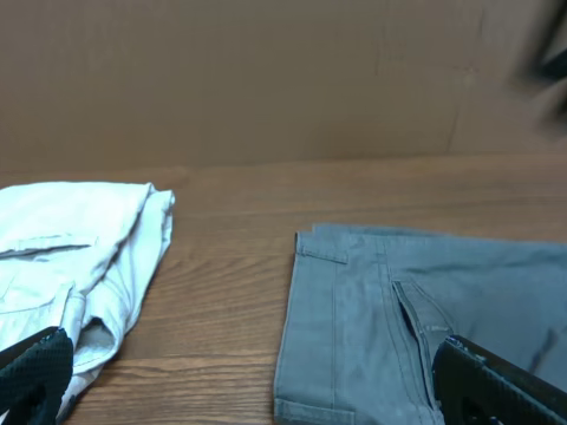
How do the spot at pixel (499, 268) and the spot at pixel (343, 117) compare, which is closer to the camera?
the spot at pixel (499, 268)
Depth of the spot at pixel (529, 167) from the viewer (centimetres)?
62.1 cm
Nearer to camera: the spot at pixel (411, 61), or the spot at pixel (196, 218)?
the spot at pixel (196, 218)
